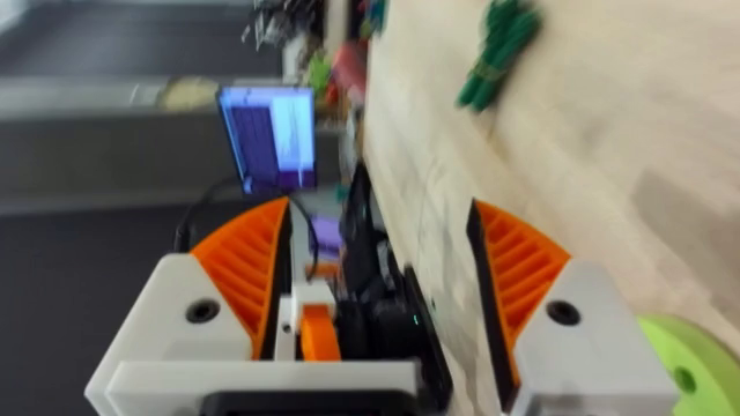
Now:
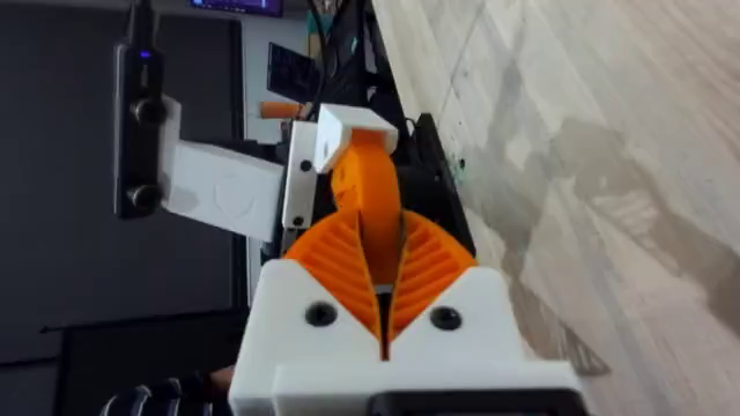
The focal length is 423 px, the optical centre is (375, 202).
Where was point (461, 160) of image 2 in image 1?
[433, 302]
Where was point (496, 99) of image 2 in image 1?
[443, 253]
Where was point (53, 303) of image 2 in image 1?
out of view
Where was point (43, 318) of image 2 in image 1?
out of view
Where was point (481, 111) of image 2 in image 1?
[437, 263]
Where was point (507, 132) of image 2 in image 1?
[451, 278]
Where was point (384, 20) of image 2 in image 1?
[380, 194]
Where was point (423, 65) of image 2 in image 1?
[404, 228]
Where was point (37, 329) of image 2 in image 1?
out of view
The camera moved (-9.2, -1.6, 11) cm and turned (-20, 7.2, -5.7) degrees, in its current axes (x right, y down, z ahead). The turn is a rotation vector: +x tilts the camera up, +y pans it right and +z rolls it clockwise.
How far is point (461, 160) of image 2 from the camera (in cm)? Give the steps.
Match in image 1: (433, 302)
Lens distortion: small
Without the rotation = (433, 302) rotated by (20, -7.2, 5.7) degrees = (376, 155)
Shift in x = 376 - 461 = -85 px
Pixels from centre = 376 - 375 = 1 px
Depth = (focal length * move right - pixels from centre * move ahead) / shift = (423 * (-9.2) - 1 * 11) / (-85) = (-3891.6 - 11) / (-85) = -3902.6 / (-85) = 45.9 cm
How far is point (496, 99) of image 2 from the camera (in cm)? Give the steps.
Match in image 1: (443, 253)
Lens distortion: small
Without the rotation = (443, 253) rotated by (20, -7.2, 5.7) degrees = (392, 108)
Shift in x = 392 - 496 = -104 px
Pixels from centre = 392 - 375 = 17 px
Depth = (focal length * move right - pixels from centre * move ahead) / shift = (423 * (-9.2) - 17 * 11) / (-104) = (-3891.6 - 187) / (-104) = -4078.6 / (-104) = 39.2 cm
